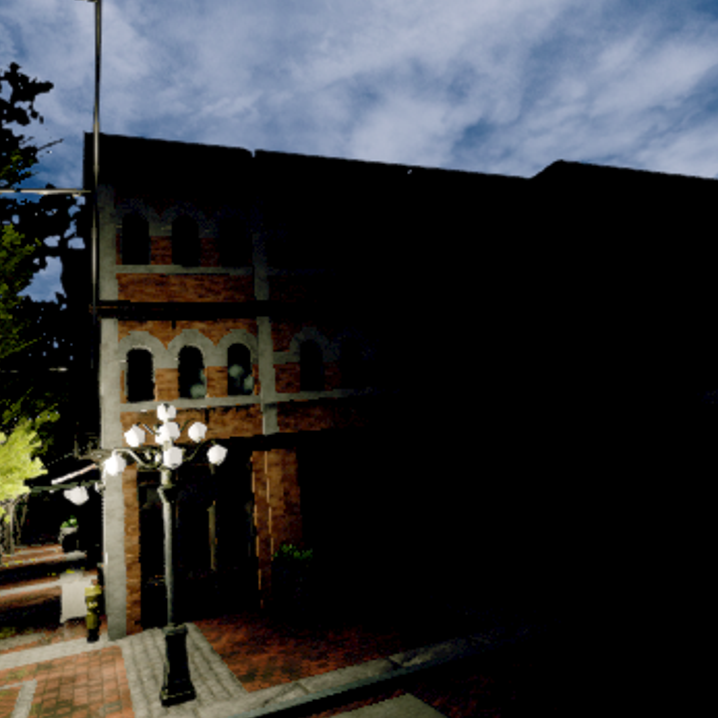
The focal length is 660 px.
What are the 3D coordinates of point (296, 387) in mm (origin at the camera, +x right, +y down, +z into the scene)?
(-1288, 605, 14751)

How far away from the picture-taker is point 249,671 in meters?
9.64

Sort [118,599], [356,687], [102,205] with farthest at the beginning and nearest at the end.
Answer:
1. [102,205]
2. [118,599]
3. [356,687]

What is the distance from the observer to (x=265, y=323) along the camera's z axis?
47.9 feet

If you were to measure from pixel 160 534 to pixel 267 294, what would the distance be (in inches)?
209

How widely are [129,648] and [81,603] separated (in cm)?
404

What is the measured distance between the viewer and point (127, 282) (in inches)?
548

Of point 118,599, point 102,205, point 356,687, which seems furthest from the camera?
point 102,205

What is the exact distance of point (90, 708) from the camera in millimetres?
9060

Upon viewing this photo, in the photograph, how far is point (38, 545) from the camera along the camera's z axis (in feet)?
128

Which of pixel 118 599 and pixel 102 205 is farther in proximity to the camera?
pixel 102 205

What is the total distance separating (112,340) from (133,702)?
22.4 ft

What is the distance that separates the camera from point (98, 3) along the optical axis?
3197mm

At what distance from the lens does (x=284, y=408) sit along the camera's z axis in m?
14.6

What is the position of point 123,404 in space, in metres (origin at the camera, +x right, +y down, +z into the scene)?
(-4.48, 0.85, 13.43)

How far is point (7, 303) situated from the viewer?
13165mm

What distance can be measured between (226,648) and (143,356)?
19.4 feet

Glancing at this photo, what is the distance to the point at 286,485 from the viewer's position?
14327 millimetres

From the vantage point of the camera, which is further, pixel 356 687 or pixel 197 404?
pixel 197 404

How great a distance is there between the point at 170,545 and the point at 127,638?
484 cm

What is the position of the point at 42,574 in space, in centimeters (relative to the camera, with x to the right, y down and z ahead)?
(-1091, 746, 2493)

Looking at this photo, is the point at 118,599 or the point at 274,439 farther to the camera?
the point at 274,439

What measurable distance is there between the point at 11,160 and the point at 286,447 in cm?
735
